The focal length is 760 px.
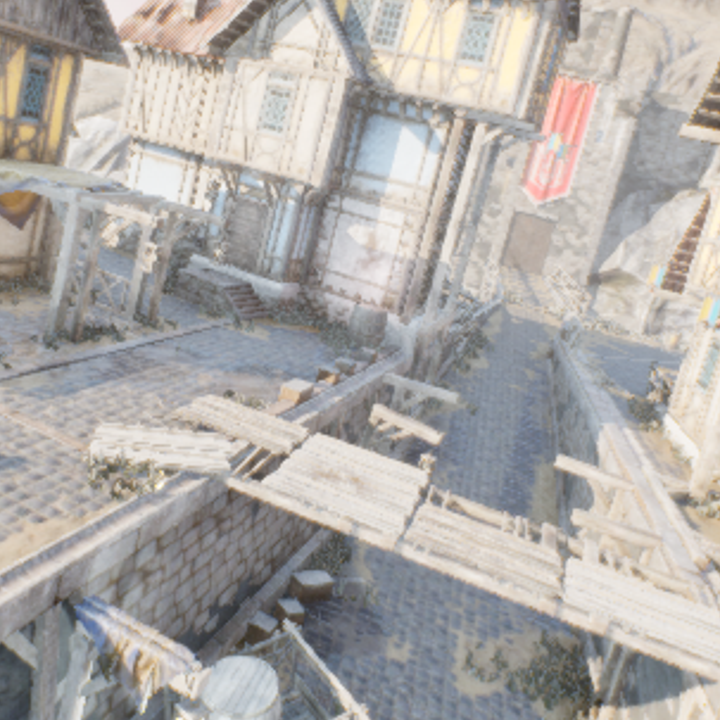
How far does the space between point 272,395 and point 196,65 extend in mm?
13210

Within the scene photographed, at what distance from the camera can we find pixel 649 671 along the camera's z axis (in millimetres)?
12723

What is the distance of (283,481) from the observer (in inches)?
439

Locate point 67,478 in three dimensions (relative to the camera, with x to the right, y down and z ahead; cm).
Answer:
(-392, 153, 1002)

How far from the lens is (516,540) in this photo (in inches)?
454

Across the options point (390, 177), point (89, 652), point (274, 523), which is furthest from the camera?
point (390, 177)

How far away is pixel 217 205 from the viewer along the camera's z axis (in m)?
22.4

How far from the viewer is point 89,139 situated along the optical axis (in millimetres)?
59038

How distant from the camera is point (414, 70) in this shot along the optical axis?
20.0 m

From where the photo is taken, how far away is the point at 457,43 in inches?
766

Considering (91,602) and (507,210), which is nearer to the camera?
(91,602)

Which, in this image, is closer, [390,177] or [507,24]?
[507,24]

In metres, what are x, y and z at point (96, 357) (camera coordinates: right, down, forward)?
(-5.26, -0.11, 14.67)

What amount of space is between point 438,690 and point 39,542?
792 cm

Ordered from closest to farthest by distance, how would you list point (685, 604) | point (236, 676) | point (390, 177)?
point (236, 676)
point (685, 604)
point (390, 177)

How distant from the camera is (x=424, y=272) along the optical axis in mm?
21380

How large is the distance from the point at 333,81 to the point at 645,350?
2012 cm

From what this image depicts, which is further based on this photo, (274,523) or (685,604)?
(274,523)

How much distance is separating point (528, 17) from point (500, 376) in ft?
45.6

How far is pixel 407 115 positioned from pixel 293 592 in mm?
12922

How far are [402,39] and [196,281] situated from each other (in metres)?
8.74

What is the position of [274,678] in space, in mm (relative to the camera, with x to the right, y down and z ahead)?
(-1111, 3822, 9813)

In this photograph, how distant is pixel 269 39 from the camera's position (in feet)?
68.7
